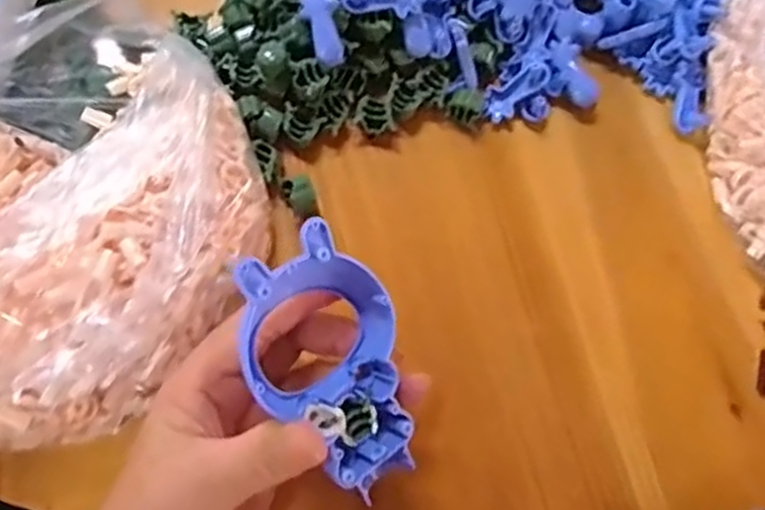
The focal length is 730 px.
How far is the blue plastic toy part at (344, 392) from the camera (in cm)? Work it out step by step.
Edges: (246, 258), (382, 475)
Physical size: about 9.5 cm
Size in pixels = sqrt((382 - 246)^2 + (475 - 258)^2) = 256 px
Distance from the camera = focal length * physical size / size in pixels = 730 * 9.5 / 256 = 27.1 cm
